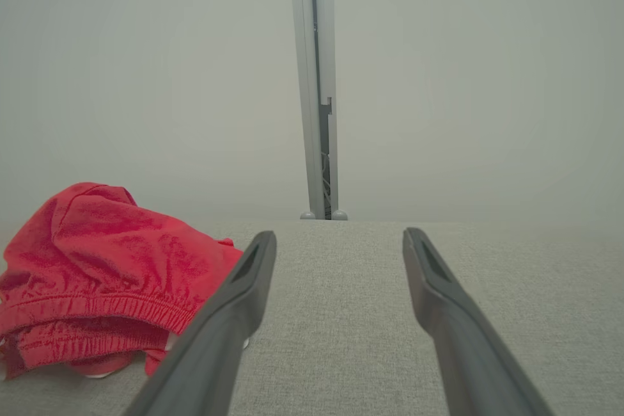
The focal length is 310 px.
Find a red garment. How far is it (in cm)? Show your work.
Position in the image: (115, 272)
Edge pixels: (4, 255), (167, 334)
Span in the image = √((167 - 4)² + (334 - 255)²) = 181 px
True span ≈ 12.0 cm
Distance = focal length × true span / span in the image = 310 × 12.0 / 181 = 20.6 cm
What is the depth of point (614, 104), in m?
0.596
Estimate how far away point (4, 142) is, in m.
0.735
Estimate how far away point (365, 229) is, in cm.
42.8
